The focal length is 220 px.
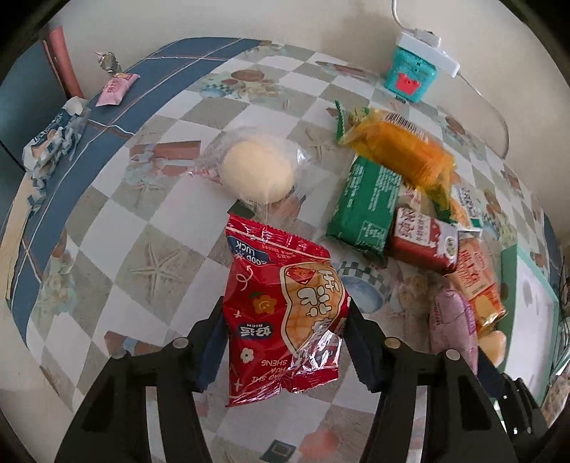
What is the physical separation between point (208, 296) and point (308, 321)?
9.2 centimetres

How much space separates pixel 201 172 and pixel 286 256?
13.7cm

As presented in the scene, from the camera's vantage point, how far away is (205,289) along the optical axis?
0.153 meters

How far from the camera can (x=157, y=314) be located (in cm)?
14.2

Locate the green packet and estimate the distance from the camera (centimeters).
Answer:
(360, 210), 15.5 centimeters

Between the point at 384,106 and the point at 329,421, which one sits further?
the point at 384,106

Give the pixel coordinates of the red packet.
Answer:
[281, 313]

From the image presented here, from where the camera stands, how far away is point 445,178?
153 mm

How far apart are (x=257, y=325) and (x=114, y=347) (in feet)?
0.473

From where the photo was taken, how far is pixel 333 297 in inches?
3.69

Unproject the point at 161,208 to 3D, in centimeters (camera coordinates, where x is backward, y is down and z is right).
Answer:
(-17.2, -3.3, -11.0)

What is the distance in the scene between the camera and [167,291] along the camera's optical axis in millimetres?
149

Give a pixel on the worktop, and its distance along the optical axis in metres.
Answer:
[106,228], 0.160 metres

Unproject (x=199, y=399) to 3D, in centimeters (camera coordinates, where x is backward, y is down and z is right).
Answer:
(-12.3, 11.4, -6.2)

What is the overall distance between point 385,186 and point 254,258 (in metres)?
0.123

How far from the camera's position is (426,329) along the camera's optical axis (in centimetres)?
15.5

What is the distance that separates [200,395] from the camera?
0.406 ft

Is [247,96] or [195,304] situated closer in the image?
[195,304]

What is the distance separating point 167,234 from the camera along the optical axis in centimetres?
16.4

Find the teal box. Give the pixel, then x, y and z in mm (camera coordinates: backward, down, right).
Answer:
[409, 76], at (-241, -285, 213)

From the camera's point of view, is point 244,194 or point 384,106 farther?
point 384,106
